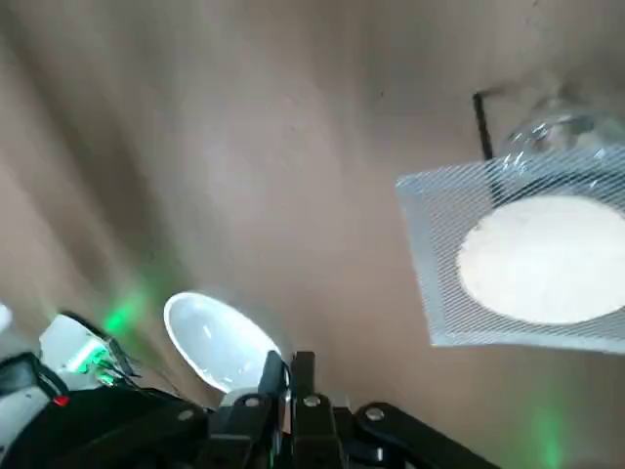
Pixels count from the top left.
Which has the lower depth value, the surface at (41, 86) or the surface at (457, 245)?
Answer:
the surface at (457, 245)
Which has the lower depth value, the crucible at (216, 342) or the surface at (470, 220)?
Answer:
the surface at (470, 220)
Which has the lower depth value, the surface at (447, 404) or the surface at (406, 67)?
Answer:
the surface at (406, 67)
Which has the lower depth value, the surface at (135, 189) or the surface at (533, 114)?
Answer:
the surface at (533, 114)
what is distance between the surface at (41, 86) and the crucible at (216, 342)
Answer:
about 41.2 cm
